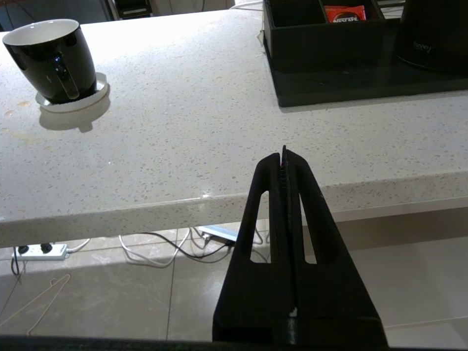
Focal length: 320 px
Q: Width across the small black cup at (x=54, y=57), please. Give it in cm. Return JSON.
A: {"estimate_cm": 8.1}
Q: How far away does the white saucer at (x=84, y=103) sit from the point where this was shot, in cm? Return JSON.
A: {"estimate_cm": 40.7}
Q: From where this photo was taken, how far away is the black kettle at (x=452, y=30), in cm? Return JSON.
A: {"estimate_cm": 38.8}
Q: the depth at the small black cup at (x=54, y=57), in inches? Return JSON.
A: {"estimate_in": 14.7}
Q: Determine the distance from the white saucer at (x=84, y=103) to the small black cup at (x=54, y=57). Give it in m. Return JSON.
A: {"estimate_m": 0.060}
